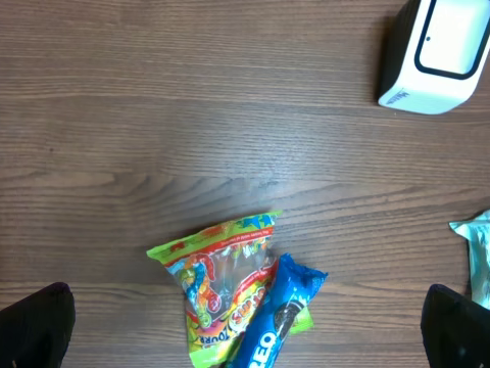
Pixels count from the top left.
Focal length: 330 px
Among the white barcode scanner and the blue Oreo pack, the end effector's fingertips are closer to the blue Oreo pack.
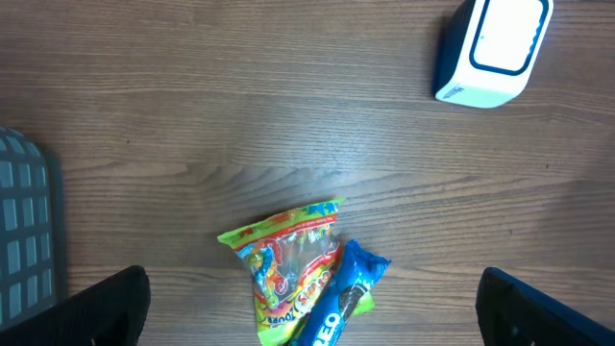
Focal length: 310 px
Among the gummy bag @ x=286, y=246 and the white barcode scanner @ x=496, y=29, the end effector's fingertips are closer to the gummy bag.
